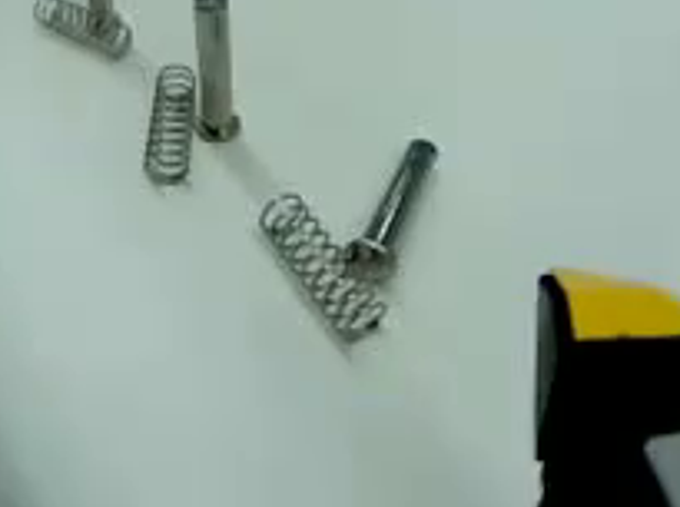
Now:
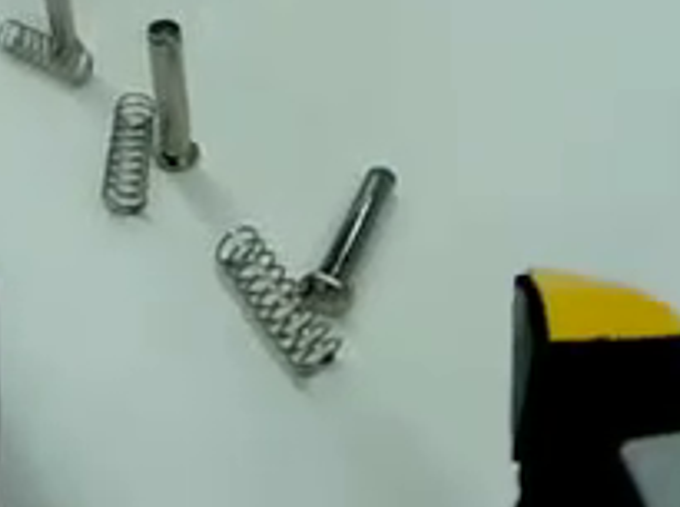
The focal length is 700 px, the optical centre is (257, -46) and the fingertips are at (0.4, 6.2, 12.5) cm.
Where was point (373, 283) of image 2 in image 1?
[415, 252]
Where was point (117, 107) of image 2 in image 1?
[158, 79]
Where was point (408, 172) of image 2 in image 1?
[447, 143]
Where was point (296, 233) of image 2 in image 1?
[338, 202]
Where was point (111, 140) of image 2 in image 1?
[151, 111]
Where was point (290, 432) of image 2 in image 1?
[325, 404]
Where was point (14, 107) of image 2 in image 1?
[51, 79]
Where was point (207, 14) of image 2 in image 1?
out of view
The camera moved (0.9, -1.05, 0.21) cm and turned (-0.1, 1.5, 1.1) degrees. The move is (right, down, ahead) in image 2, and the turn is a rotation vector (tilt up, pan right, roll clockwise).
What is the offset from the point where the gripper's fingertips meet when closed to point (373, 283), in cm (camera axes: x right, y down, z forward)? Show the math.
Match in image 1: (415, 252)
Lens distortion: too large to triangulate
Depth ≈ 19.7 cm
Right of the camera ≈ 3.6 cm
Down from the camera ≈ 10.2 cm
From the fingertips = (right, down, depth) - fingertips = (3.6, 10.2, 19.7) - (0.4, 6.2, 12.5) = (3.2, 4.0, 7.2) cm
If I closed now, would that point be between the fingertips? no
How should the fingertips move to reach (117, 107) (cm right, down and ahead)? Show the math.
Match in image 1: (158, 79)
Lens distortion: too large to triangulate
Depth ≈ 27.0 cm
Right of the camera ≈ -5.6 cm
Down from the camera ≈ 6.1 cm
From the fingertips = (right, down, depth) - fingertips = (-5.6, 6.1, 27.0) - (0.4, 6.2, 12.5) = (-6.0, -0.1, 14.5) cm
If I closed now, would that point be between the fingertips? no
